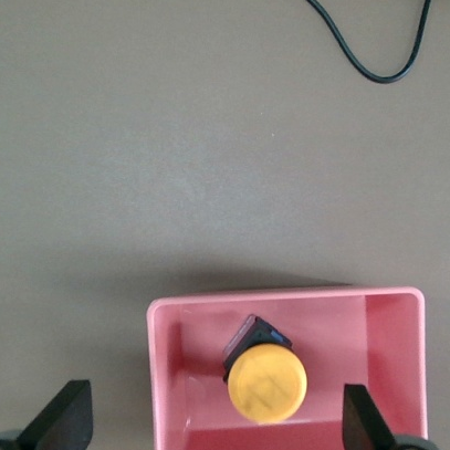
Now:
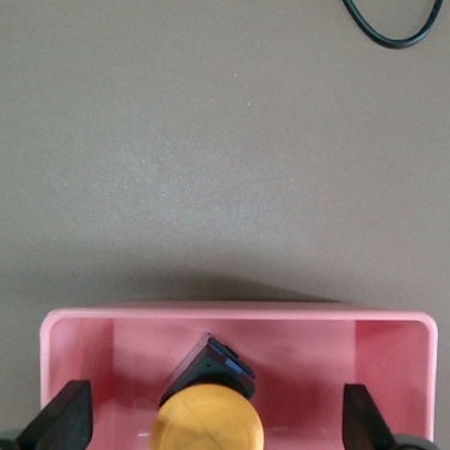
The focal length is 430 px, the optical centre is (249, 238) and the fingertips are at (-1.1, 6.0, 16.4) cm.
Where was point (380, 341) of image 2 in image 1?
[383, 310]
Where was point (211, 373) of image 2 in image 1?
[262, 340]
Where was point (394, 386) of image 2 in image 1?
[395, 346]
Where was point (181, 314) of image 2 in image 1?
[237, 297]
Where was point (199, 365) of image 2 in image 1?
[252, 336]
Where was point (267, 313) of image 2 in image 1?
[296, 294]
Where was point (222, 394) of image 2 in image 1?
[276, 350]
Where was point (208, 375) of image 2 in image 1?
[260, 341]
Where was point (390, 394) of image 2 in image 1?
[393, 351]
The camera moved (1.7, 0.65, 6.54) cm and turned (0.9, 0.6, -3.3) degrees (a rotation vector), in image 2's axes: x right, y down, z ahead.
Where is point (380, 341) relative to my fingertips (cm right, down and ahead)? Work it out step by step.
In image 1: (383, 310)
Lens distortion: small, but the parallax is too slight for a reliable depth
Depth by eye ≈ 20.2 cm
Right of the camera = (x - centre x) * depth / focal length = (380 - 249) * 20.2 / 430 = 6.2 cm
Down from the camera = (y - centre y) * depth / focal length = (341 - 238) * 20.2 / 430 = 4.8 cm
Offset = (right, down, depth) - fingertips = (6.2, 4.8, 20.2) - (-1.1, 6.0, 16.4) = (7.3, -1.2, 3.8) cm
Would closing now pinch that exact spot? no
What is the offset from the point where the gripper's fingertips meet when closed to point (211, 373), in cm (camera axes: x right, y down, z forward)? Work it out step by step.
In image 1: (262, 340)
Lens distortion: small
Corrected for the turn = (262, 340) rotated by (-0.9, -0.6, 3.3) degrees = (251, 348)
Parallax in x = 251 - 211 = 40 px
Pixels from centre = 251 - 249 = 2 px
Depth = (focal length * move right - pixels from centre * move ahead) / parallax = (430 * 1.7 - 2 * 6.54) / 40 = (731 - 13.08) / 40 = 717.92 / 40 = 17.9 cm
Right of the camera = (x - centre x) * depth / focal length = (211 - 249) * 17.9 / 430 = -1.6 cm
Down from the camera = (y - centre y) * depth / focal length = (373 - 238) * 17.9 / 430 = 5.6 cm
Offset = (right, down, depth) - fingertips = (-1.6, 5.6, 17.9) - (-1.1, 6.0, 16.4) = (-0.5, -0.4, 1.5) cm
Would closing now pinch that exact spot? no
